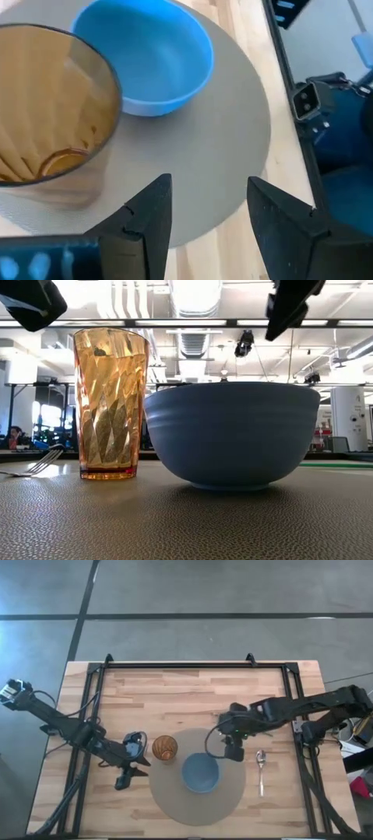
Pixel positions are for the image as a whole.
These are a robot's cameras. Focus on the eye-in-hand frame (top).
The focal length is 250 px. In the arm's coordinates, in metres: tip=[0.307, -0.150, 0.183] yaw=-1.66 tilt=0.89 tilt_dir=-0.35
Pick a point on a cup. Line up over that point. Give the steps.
Cup: pixel (18, 110)
Spot straight below the gripper: (147, 240)
Offset right in the picture ≈ -0.112 m
Offset up in the picture ≈ 0.065 m
Picture right, in the arm's axes = (cos(yaw), sin(yaw)) = (cos(-1.66), sin(-1.66)) = (-0.089, -0.996)
Picture up, in the arm's axes = (-sin(yaw), cos(yaw)) = (0.996, -0.089)
Move = offset right × picture right + offset up × picture up = -0.112 × (-0.089, -0.996) + 0.065 × (0.996, -0.089) = (0.075, 0.106) m
Target = tip + move = (0.307, -0.150) + (0.075, 0.106) = (0.382, -0.044) m
Distance to move = √(0.075² + 0.106²) = 0.130 m
Lined up before the move (within 0.02 m)? 0.130 ≥ 0.02, so no
